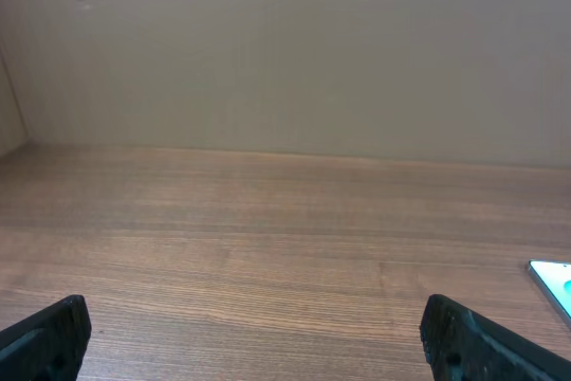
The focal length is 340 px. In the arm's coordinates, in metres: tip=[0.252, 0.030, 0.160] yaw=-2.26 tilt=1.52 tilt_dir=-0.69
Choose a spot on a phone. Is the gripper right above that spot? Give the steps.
Phone: pixel (565, 279)
Spot straight below the gripper: below the image
Error right in the image ~ 0.312 m
Error up in the image ~ 0.189 m
Image right, in the arm's axes = (cos(yaw), sin(yaw)) = (cos(-2.26), sin(-2.26)) = (-0.636, -0.772)
Image up, in the arm's axes = (-sin(yaw), cos(yaw)) = (0.772, -0.636)
Move = error right * image right + error up * image up = 0.312 * (-0.636, -0.772) + 0.189 * (0.772, -0.636) = (-0.053, -0.361) m
Target = tip + move = (0.252, 0.030) + (-0.053, -0.361) = (0.199, -0.331) m
Distance to move = sqrt((-0.053)**2 + (-0.361)**2) = 0.365 m
Lined up (within 0.02 m)? 0.365 >= 0.02, so no
